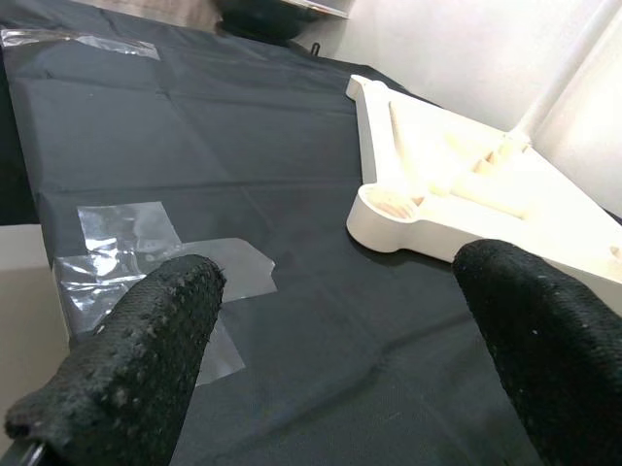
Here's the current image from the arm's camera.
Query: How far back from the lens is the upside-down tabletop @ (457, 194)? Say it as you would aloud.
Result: Fifty-one centimetres
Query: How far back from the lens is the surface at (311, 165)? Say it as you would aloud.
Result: Forty-two centimetres
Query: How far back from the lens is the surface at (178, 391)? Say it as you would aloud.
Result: Seven centimetres
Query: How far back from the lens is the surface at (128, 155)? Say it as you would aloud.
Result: Thirty-two centimetres
